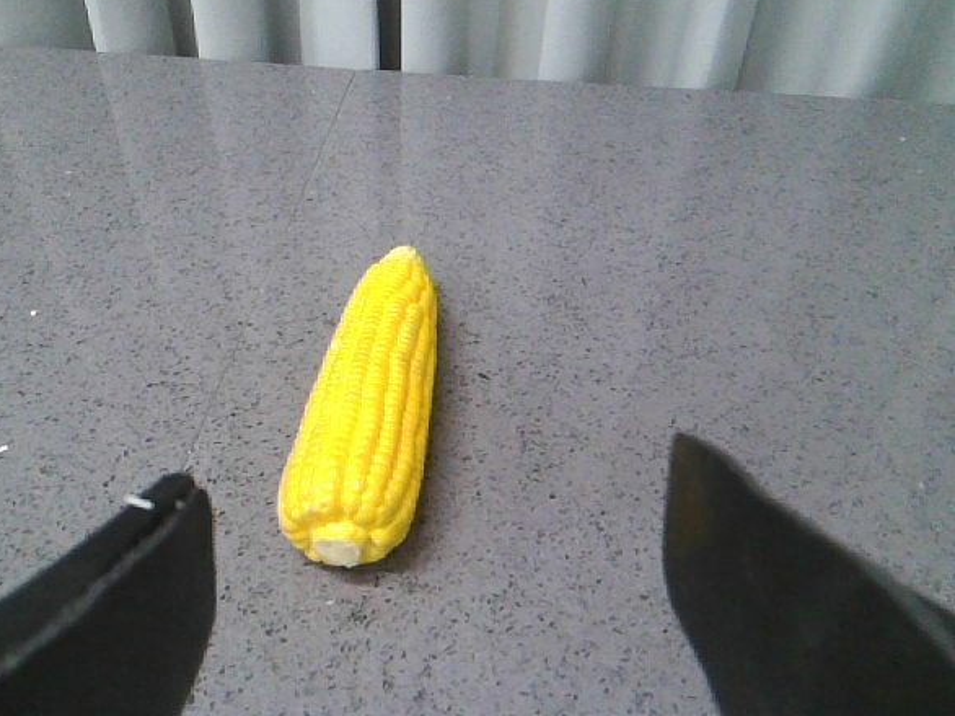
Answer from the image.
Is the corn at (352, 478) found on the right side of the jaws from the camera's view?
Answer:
No
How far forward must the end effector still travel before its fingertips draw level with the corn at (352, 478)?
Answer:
142 millimetres
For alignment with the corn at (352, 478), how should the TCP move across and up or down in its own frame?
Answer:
Left: 30 millimetres / down: 83 millimetres
